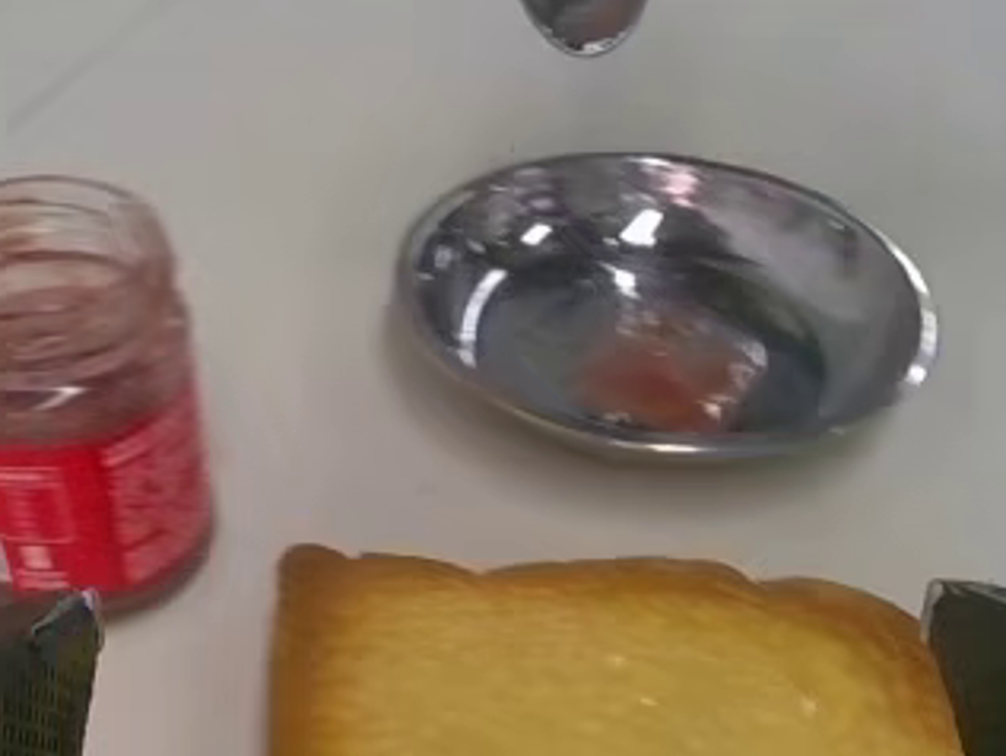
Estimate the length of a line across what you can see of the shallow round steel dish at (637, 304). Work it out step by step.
Actual span ≈ 13.6 cm
Endpoints: (397, 287), (935, 326)
Span in pixels = √((935 - 397)² + (326 - 287)²) = 539 px
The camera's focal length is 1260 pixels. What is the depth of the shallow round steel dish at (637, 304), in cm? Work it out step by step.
Distance = focal length · actual span / span in pixels = 1260 · 13.6 / 539 = 31.8 cm
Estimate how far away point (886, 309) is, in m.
0.324
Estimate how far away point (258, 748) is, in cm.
24.5
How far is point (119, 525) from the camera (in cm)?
24.6
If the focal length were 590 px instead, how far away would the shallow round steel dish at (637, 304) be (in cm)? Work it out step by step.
Distance = focal length · actual span / span in pixels = 590 · 13.6 / 539 = 14.9 cm
